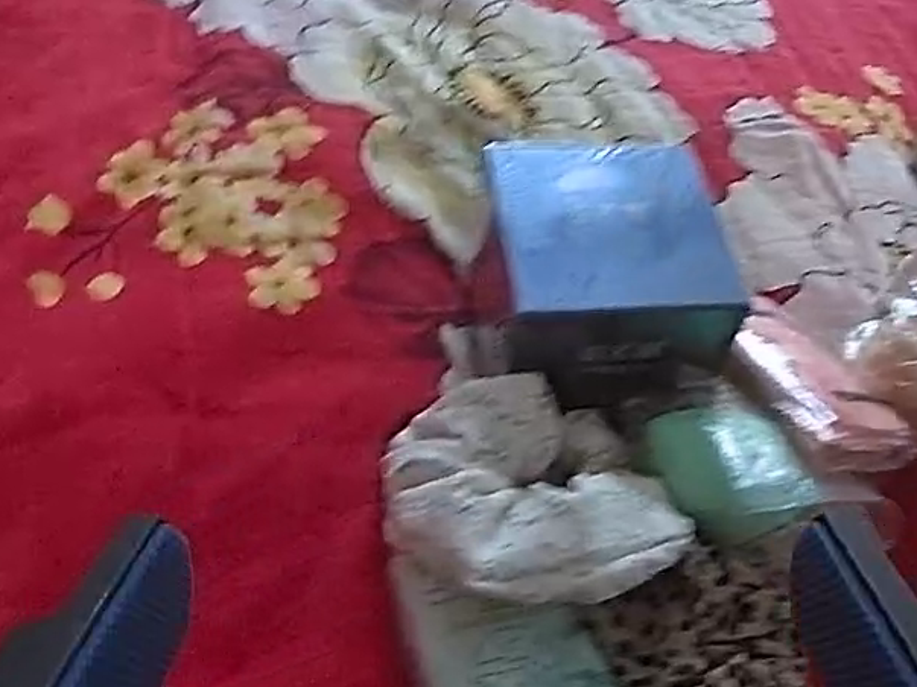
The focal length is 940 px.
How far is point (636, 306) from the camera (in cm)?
27.3
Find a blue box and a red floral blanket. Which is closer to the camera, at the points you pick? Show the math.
Blue box: pixel (602, 278), depth: about 27.8 cm
Red floral blanket: pixel (105, 196), depth: about 32.2 cm
Compare the depths: 27.8 < 32.2
Closer: blue box
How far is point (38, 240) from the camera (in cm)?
30.1
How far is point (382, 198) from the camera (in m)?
0.356
